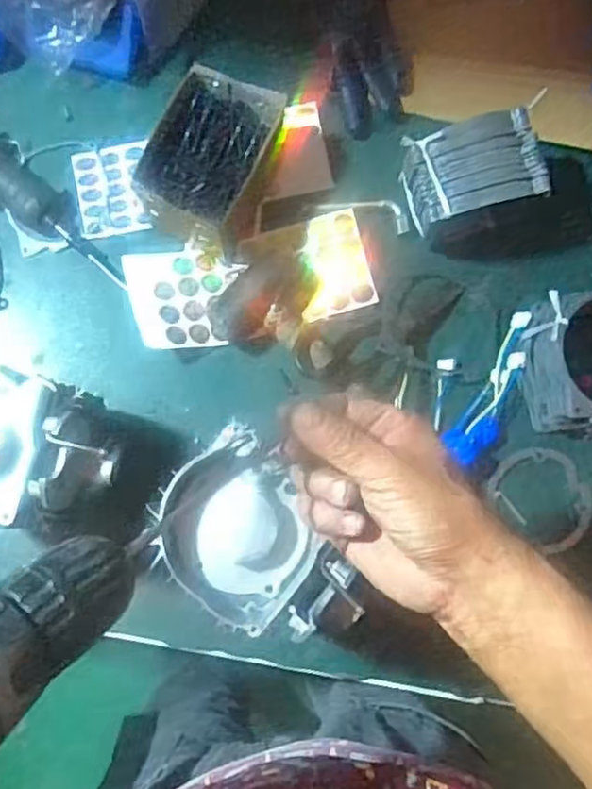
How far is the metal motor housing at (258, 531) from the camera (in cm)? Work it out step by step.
Endpoints: (215, 437), (344, 631)
True size ≈ 16.2 cm
Apparent size = √((344 - 215)² + (631 - 437)²) = 233 px
Focal length ≈ 660 px
Depth = focal length · true size / apparent size = 660 · 16.2 / 233 = 45.9 cm
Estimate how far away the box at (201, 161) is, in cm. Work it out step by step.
Endpoints: (235, 79), (180, 239)
True size ≈ 16.7 cm
Apparent size = √((235 - 180)² + (239 - 79)²) = 169 px
Depth = focal length · true size / apparent size = 660 · 16.7 / 169 = 65.2 cm
